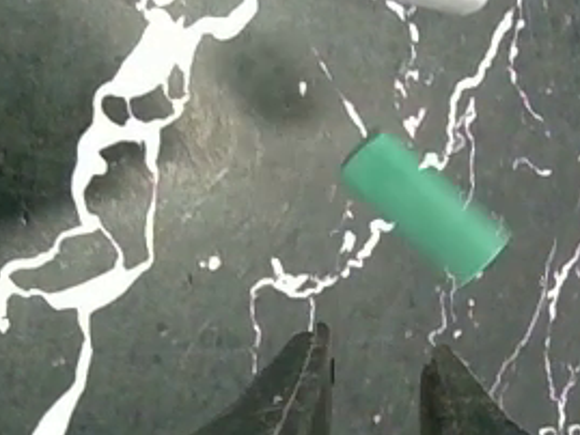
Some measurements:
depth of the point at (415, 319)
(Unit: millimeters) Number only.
225

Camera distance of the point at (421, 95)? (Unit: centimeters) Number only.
19.8

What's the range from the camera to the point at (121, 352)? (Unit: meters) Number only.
0.189

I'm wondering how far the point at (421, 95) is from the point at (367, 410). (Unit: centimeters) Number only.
8.1

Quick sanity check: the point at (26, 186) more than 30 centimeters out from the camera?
No

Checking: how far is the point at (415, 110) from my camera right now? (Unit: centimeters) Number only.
19.9

